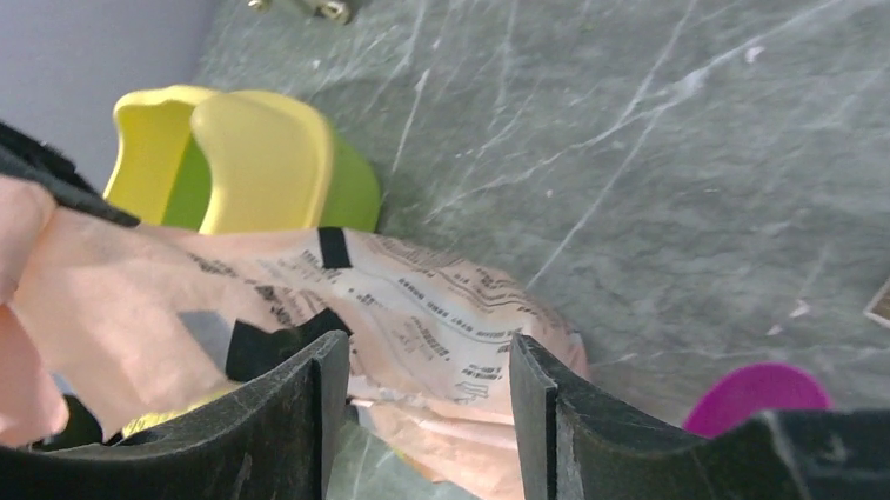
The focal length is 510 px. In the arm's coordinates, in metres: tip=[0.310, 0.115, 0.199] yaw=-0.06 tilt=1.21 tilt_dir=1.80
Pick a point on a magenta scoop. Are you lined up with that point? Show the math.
Magenta scoop: at (760, 387)
Where the gripper would land if lowered vertically: (636, 376)
Gap right in the picture ~ 0.067 m
Gap up in the picture ~ -0.009 m
Picture right, in the arm's axes = (cos(yaw), sin(yaw)) = (cos(-0.06), sin(-0.06)) = (0.998, -0.060)
Picture up, in the arm's axes = (-sin(yaw), cos(yaw)) = (0.060, 0.998)
Move = gap right * picture right + gap up * picture up = 0.067 * (0.998, -0.060) + (-0.009) * (0.060, 0.998) = (0.066, -0.013) m
Target = tip + move = (0.310, 0.115) + (0.066, -0.013) = (0.376, 0.102) m
Distance to move = sqrt(0.066**2 + (-0.013)**2) = 0.067 m
Lined up (within 0.02 m)? 0.067 >= 0.02, so no
